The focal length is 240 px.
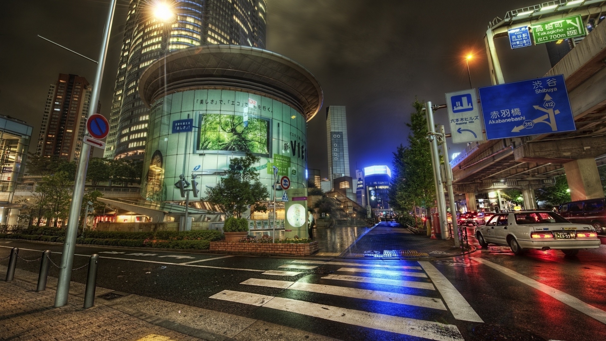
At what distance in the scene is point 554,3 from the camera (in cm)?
1970

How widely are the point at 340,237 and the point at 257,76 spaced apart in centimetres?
3456

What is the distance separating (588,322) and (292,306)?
4.61 meters

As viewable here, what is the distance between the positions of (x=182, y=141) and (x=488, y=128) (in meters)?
40.1

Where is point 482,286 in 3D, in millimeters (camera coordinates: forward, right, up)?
(5684, 4258, -2740)

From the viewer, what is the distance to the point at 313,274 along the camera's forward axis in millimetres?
7375

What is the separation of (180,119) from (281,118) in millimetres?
17502

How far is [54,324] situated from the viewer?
156 inches

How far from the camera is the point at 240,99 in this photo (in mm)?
42250

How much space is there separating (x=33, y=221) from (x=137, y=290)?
48.9 m

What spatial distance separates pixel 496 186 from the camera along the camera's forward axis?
169ft

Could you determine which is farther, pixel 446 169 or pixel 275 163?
pixel 275 163

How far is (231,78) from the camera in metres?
43.1

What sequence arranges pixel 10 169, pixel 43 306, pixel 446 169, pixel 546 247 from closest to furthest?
pixel 43 306, pixel 546 247, pixel 446 169, pixel 10 169

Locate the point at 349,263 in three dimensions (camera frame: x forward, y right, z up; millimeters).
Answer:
(9148, 1775, -3556)

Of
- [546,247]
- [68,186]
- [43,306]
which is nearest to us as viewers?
[43,306]

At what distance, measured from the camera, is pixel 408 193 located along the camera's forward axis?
87.3 ft

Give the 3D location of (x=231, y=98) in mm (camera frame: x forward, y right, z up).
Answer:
(41906, -12541, 12486)

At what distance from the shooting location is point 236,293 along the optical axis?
18.5ft

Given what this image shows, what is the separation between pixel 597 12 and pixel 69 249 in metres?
34.9

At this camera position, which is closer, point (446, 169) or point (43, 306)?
point (43, 306)

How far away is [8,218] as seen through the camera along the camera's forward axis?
4438 cm

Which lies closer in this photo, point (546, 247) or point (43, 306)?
point (43, 306)
